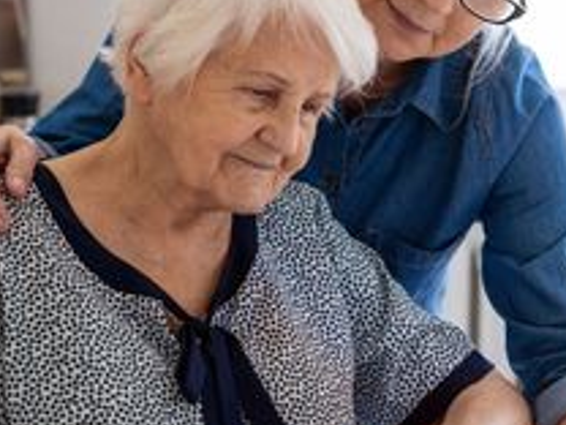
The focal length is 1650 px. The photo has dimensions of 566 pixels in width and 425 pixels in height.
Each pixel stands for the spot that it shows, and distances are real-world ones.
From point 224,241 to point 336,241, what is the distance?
137mm

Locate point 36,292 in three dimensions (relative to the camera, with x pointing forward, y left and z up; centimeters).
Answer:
(133, 20, -7)

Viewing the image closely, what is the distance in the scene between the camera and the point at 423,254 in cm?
173

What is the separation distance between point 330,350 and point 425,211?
0.98 feet

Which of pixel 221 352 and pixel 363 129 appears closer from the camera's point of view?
pixel 221 352

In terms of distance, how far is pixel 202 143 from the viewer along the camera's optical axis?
4.39 feet

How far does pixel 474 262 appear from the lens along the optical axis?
10.3ft

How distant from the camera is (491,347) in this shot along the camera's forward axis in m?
3.17

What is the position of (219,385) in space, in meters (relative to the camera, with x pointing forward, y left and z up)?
(1.36, 0.05, -0.14)

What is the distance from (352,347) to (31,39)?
5.33ft

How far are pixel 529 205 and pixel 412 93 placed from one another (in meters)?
0.16

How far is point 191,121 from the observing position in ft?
4.39

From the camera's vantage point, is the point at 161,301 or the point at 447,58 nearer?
the point at 161,301

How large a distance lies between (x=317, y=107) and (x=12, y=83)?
1.70 meters

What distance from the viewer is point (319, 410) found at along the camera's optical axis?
143 centimetres

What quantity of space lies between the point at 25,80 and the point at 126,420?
69.1 inches

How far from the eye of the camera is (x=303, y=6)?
131 centimetres

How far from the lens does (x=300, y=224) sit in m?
1.53

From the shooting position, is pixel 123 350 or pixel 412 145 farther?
pixel 412 145

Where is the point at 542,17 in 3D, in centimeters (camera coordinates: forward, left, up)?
(335, -52, 39)

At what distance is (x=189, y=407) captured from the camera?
1349mm
